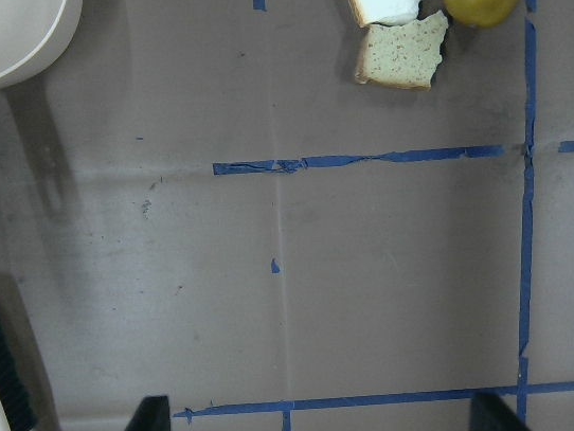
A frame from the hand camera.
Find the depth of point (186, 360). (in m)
Roughly 0.480 metres.

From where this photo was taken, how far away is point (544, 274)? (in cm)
Roughly 47.4 centimetres.

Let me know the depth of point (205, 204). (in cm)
It's 45.8 centimetres away.

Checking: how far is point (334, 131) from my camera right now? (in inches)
Estimated at 17.8 inches.

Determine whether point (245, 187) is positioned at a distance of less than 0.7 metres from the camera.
yep

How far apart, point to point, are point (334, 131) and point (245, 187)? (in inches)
I'd say 3.8 inches.

